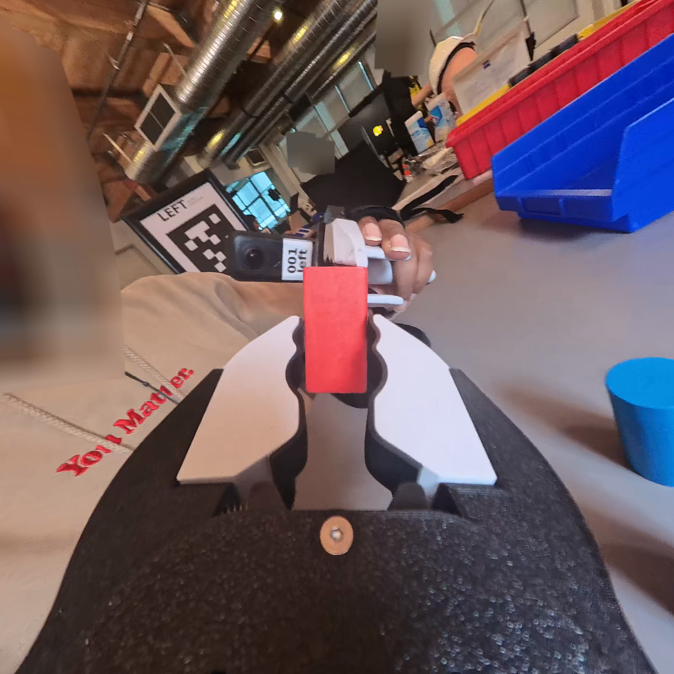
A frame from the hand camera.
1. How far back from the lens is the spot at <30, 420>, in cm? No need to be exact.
24cm
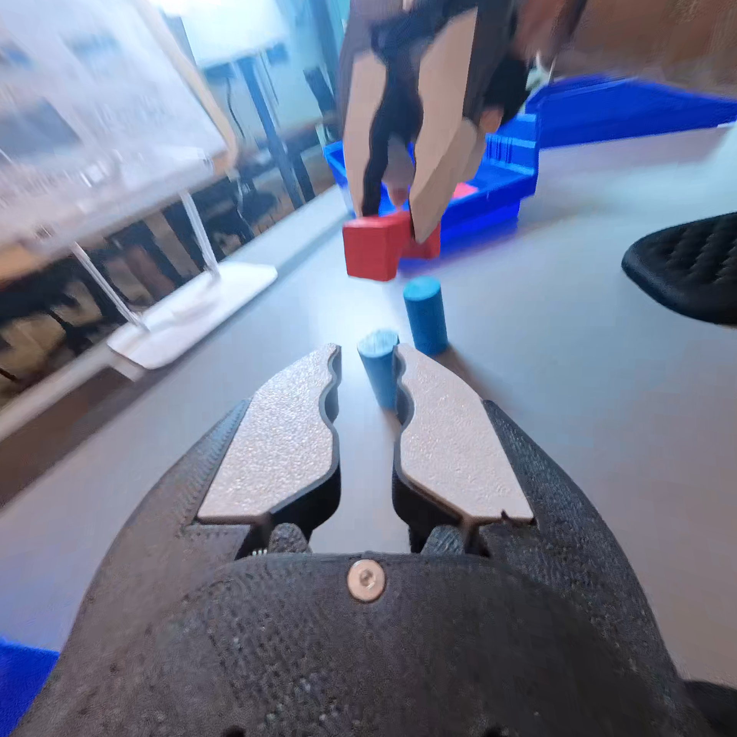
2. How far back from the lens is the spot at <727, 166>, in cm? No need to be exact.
36cm
